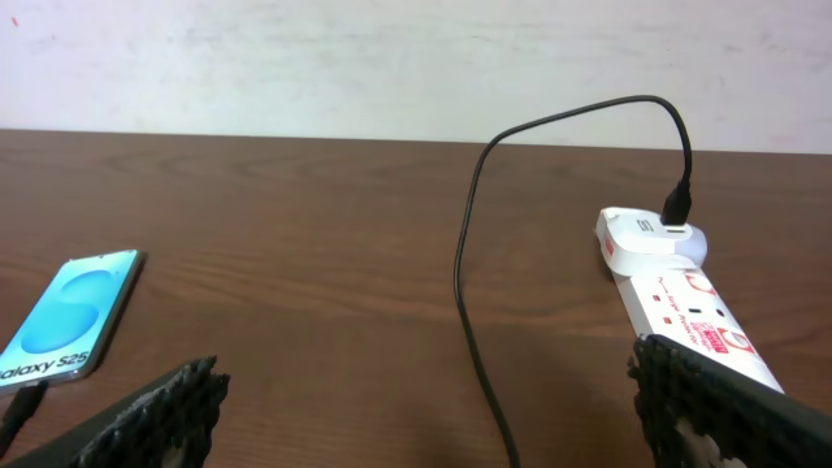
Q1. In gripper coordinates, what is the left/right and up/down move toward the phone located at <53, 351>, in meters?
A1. left 0.259 m, then down 0.132 m

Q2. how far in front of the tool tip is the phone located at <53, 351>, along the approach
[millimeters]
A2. 164 mm

